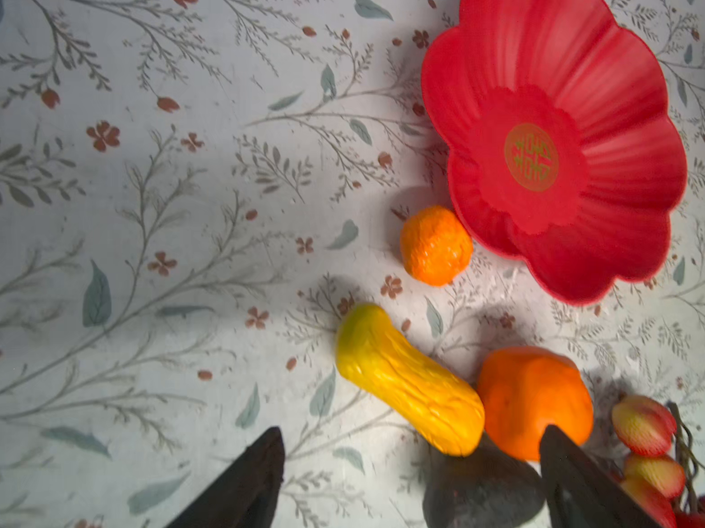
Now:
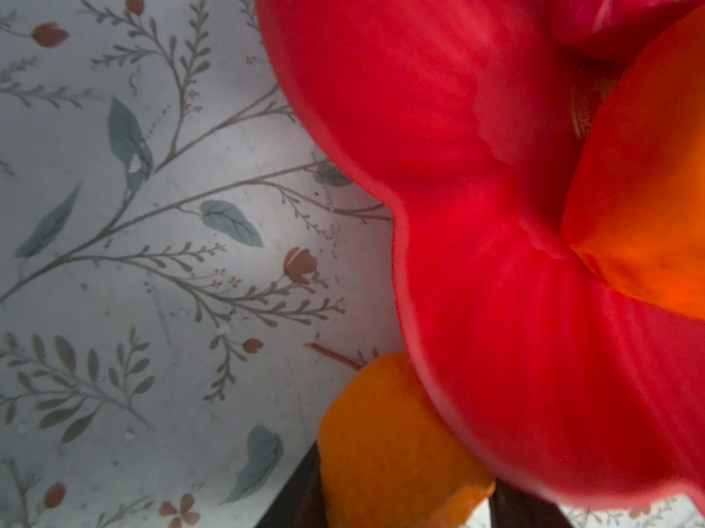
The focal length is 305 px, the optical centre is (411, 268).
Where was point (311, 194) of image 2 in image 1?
[396, 133]
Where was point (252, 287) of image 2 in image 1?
[363, 160]
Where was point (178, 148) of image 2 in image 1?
[347, 93]
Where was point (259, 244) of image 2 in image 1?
[370, 144]
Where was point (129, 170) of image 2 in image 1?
[325, 93]
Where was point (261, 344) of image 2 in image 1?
[360, 185]
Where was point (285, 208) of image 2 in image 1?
[384, 134]
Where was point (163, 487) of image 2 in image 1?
[300, 231]
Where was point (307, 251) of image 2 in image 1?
[389, 155]
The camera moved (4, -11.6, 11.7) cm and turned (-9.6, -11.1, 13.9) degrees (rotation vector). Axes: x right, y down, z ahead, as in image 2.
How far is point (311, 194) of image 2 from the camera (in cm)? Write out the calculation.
Same point in image 1: (396, 133)
Lens distortion: small, but non-square pixels can throw off triangulation
Depth ~ 10.8 cm
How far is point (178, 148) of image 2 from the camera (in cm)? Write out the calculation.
Same point in image 1: (347, 93)
Lens distortion: small, but non-square pixels can throw off triangulation
Depth ~ 10.3 cm
